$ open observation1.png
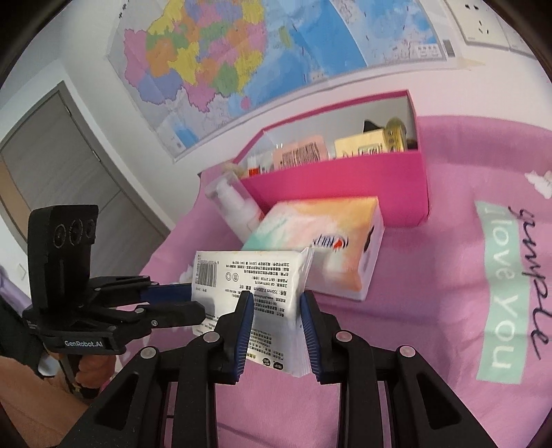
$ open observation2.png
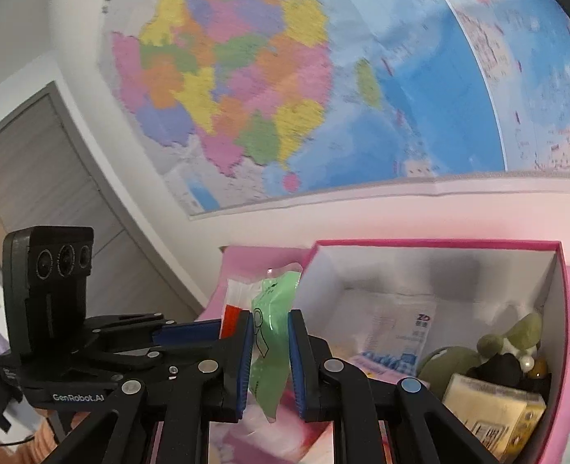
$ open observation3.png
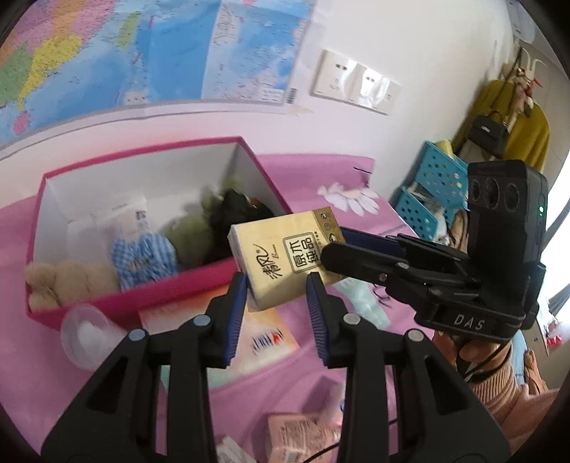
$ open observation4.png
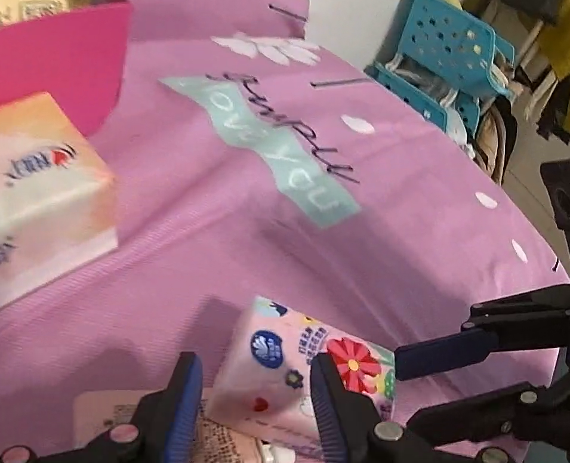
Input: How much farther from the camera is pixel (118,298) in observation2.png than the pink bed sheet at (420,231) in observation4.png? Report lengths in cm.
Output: 87.3 cm
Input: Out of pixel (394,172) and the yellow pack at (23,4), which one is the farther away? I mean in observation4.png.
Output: pixel (394,172)
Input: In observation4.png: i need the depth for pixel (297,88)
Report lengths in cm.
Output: 34.2 cm
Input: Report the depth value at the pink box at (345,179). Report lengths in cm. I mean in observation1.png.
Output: 18.5 cm
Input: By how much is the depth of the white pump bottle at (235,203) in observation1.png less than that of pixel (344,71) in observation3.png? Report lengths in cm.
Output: 6.2 cm
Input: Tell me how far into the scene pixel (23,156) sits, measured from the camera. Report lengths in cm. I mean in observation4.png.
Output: 11.6 cm
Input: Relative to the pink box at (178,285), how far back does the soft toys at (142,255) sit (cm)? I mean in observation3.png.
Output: 4.3 cm
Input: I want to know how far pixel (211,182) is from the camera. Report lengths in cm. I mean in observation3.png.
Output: 32.2 cm
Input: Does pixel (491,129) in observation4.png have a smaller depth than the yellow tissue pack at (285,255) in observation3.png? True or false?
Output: false
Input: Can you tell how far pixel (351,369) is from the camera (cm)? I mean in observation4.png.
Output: 14.0 cm
